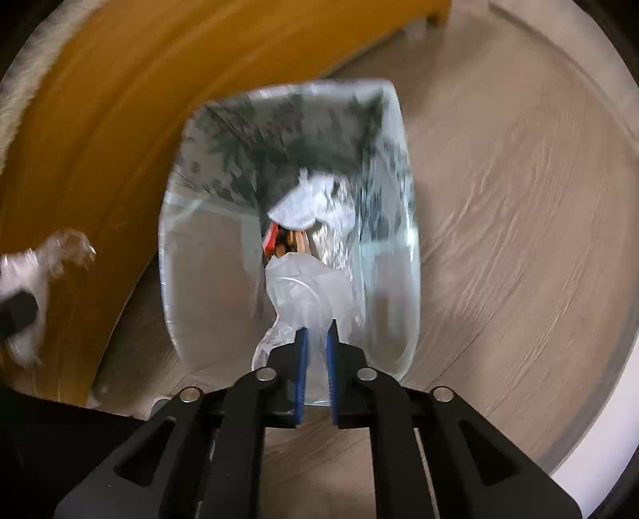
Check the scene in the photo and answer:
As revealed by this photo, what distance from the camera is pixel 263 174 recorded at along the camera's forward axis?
1.243 ft

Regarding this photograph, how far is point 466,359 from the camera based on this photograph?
344 mm

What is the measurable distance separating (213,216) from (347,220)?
19.3 centimetres

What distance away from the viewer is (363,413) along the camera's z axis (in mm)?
70

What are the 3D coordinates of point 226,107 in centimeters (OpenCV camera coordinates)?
(-10.3, -18.0, 22.2)

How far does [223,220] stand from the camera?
0.968 feet

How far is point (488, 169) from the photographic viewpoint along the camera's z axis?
0.36 m

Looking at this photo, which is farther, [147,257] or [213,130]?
[147,257]

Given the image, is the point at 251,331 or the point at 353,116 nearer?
the point at 353,116

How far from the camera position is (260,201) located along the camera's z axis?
0.38m

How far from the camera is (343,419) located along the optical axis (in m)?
0.07

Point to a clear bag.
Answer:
[170, 248]

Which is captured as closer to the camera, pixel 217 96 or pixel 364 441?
pixel 217 96

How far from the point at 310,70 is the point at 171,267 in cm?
39.2

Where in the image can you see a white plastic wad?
(306, 296)

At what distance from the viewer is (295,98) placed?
8.19 inches

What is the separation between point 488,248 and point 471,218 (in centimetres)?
6.2

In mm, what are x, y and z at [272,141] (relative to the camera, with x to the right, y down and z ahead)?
(-62, -171, 305)

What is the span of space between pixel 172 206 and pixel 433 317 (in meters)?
0.40
